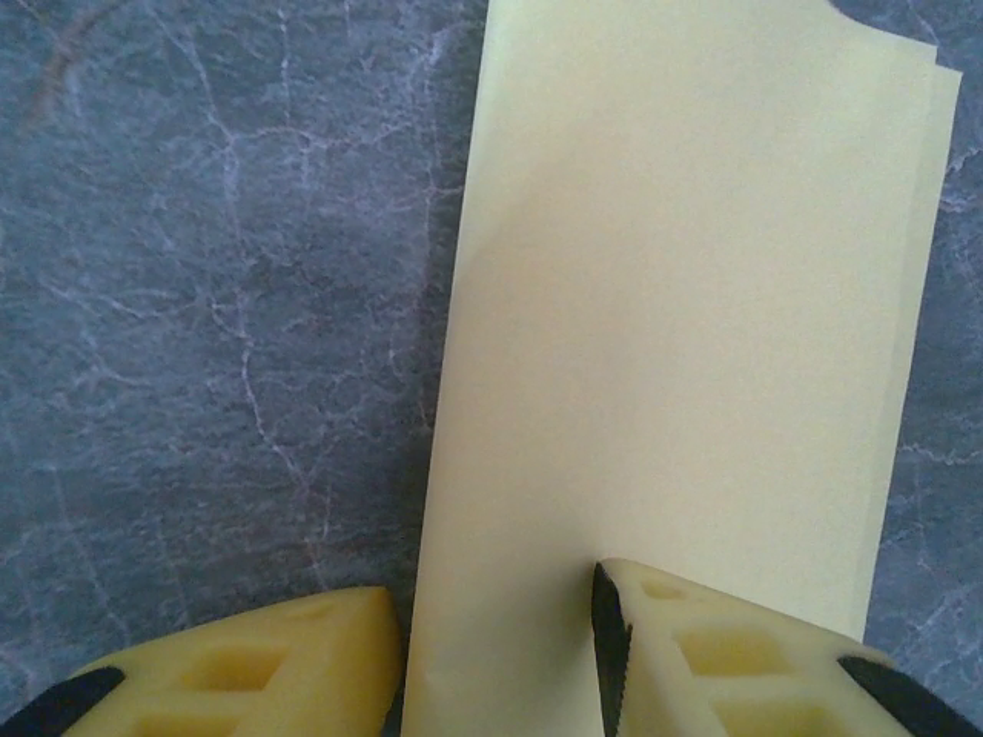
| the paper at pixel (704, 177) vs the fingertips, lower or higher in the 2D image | Higher |
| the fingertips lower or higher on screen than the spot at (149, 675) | Higher |
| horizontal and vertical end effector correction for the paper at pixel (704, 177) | Right: 3.4 cm, then up: 5.8 cm |
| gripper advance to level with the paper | 3.2 cm |
